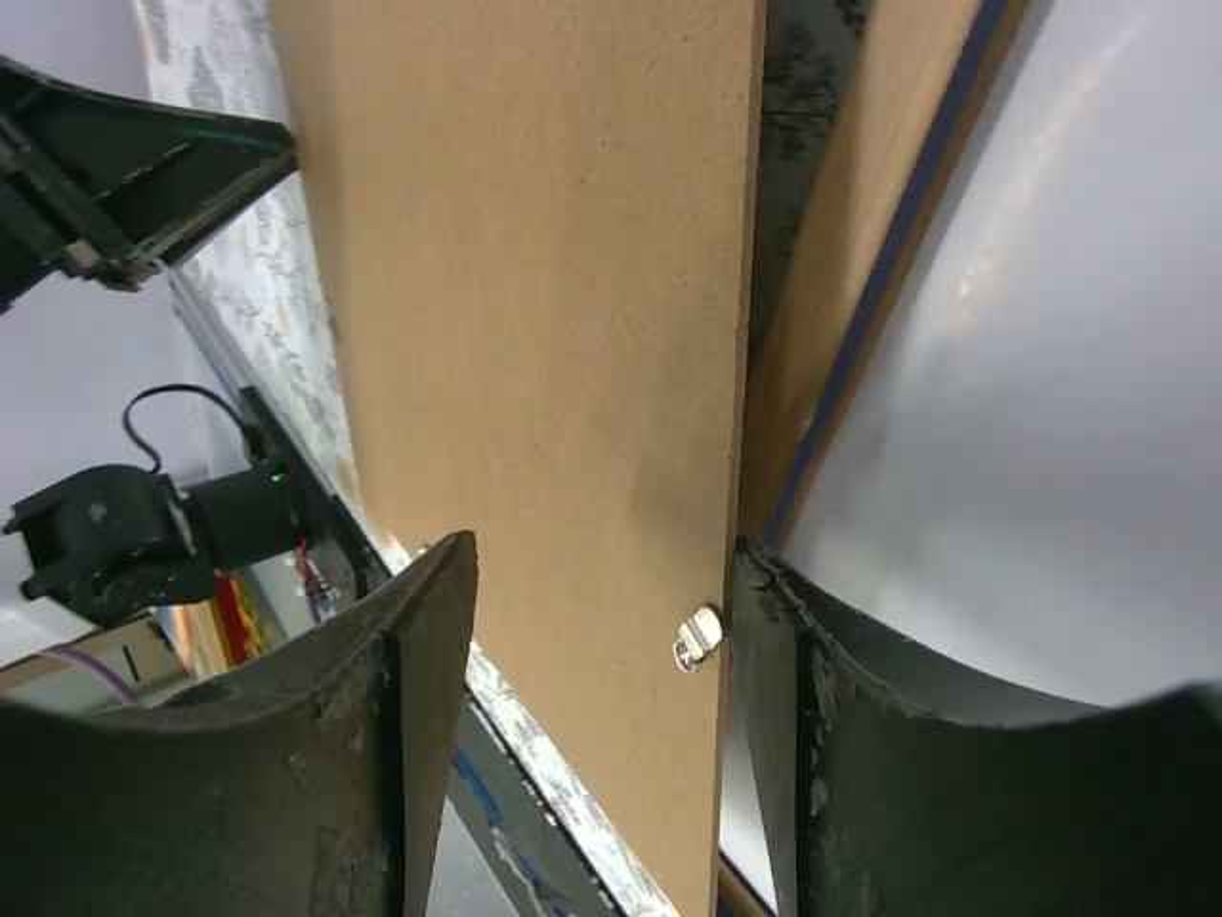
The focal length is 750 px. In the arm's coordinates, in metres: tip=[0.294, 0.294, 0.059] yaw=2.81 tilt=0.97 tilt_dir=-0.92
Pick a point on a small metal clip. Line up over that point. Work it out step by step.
Small metal clip: at (697, 639)
Going straight down, the gripper lands at: (688, 510)
Error right in the picture ≈ 0.008 m
Error up in the picture ≈ -0.028 m
Picture right, in the arm's axes = (cos(yaw), sin(yaw)) = (cos(2.81), sin(2.81)) = (-0.946, 0.326)
Picture up, in the arm's axes = (-sin(yaw), cos(yaw)) = (-0.326, -0.946)
Move = error right · picture right + error up · picture up = 0.008 · (-0.946, 0.326) + (-0.028) · (-0.326, -0.946) = (0.002, 0.029) m
New position = tip + move = (0.294, 0.294) + (0.002, 0.029) = (0.296, 0.323) m
Distance to move = √(0.002² + 0.029²) = 0.029 m
Lined up to begin with (within 0.02 m)? 0.029 ≥ 0.02, so no
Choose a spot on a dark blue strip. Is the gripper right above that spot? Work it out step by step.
Dark blue strip: at (965, 71)
Going straight down, the gripper lands at: (688, 510)
Error right in the picture ≈ 0.043 m
Error up in the picture ≈ 0.084 m
Picture right, in the arm's axes = (cos(yaw), sin(yaw)) = (cos(2.81), sin(2.81)) = (-0.946, 0.326)
Picture up, in the arm's axes = (-sin(yaw), cos(yaw)) = (-0.326, -0.946)
Move = error right · picture right + error up · picture up = 0.043 · (-0.946, 0.326) + 0.084 · (-0.326, -0.946) = (-0.068, -0.065) m
New position = tip + move = (0.294, 0.294) + (-0.068, -0.065) = (0.226, 0.229) m
Distance to move = √((-0.068)² + (-0.065)²) = 0.094 m
Lined up (within 0.02 m)? 0.094 ≥ 0.02, so no
